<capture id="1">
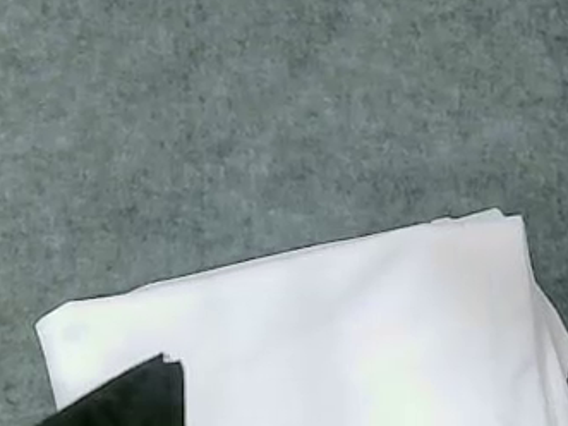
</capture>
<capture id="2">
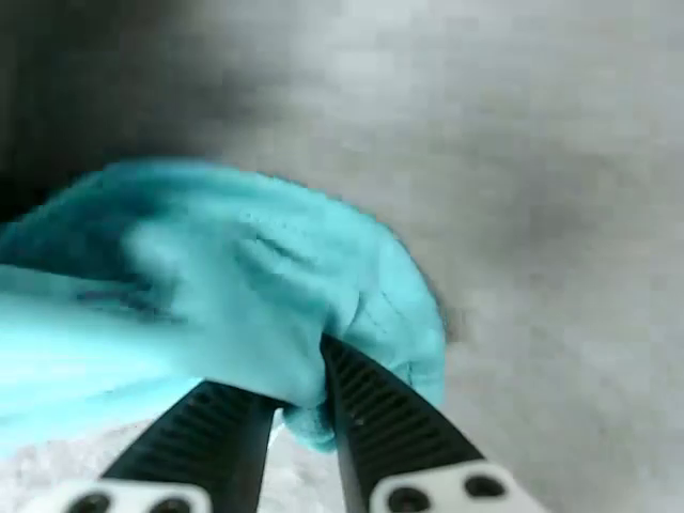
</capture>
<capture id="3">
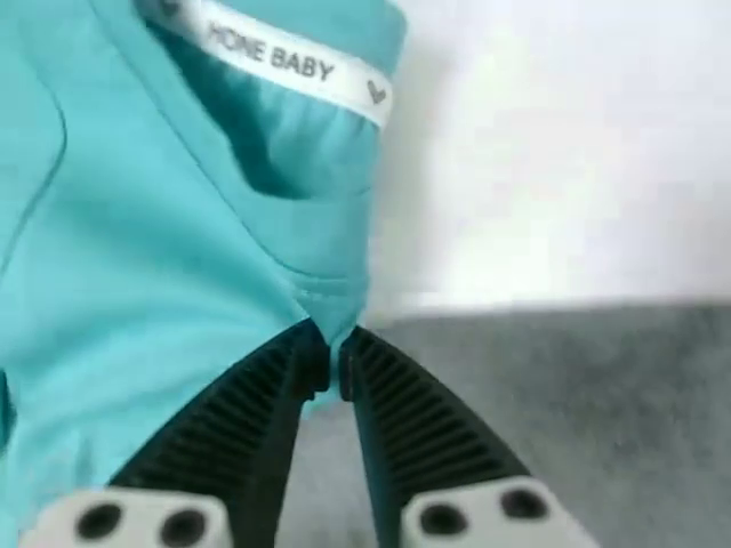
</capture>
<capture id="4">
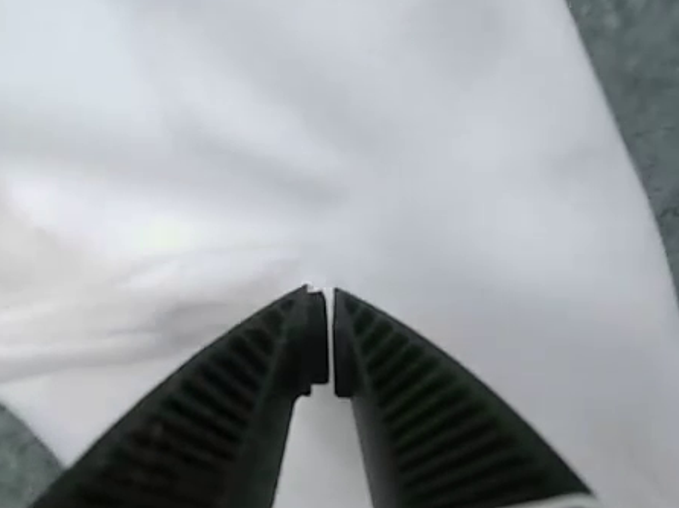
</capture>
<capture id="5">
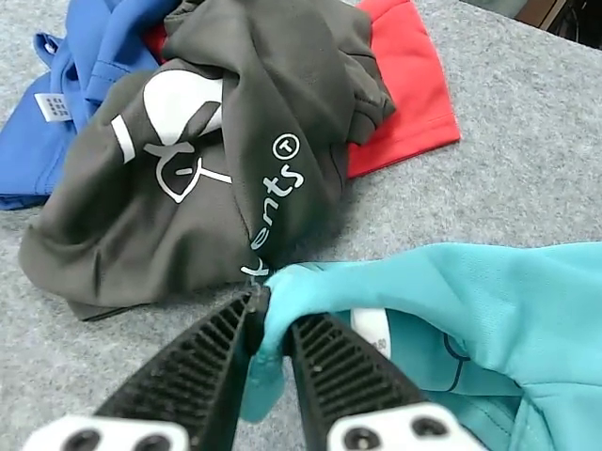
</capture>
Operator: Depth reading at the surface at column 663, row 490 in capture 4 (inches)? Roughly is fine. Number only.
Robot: 6
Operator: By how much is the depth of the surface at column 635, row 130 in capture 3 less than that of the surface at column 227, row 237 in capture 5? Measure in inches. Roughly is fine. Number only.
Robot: 1
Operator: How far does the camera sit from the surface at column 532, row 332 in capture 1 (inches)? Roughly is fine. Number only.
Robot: 10
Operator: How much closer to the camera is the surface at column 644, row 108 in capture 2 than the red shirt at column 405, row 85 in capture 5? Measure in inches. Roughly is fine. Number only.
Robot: 7
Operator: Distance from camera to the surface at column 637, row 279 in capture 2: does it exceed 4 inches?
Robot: yes
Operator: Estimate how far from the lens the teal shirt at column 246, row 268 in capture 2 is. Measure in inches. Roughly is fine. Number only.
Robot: 5
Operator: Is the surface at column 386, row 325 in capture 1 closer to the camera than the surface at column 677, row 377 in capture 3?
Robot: no
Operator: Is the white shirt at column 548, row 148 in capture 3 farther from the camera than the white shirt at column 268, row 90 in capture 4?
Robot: yes
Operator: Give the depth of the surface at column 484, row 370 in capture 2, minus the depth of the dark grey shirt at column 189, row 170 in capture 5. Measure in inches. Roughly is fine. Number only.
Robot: -2
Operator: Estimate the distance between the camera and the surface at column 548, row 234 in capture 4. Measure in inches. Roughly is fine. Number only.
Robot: 6
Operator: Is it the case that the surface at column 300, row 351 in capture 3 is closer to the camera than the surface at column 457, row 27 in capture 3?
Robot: yes
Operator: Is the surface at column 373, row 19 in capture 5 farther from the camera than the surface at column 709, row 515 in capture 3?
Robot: yes
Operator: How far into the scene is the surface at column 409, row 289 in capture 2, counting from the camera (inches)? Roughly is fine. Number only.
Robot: 5
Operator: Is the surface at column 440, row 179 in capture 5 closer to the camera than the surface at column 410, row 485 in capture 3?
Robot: no
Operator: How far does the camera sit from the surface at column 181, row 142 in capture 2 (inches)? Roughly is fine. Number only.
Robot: 5
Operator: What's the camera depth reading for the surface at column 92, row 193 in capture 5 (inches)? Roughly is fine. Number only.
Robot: 7
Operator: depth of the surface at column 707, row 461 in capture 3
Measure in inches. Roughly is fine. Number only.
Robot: 8
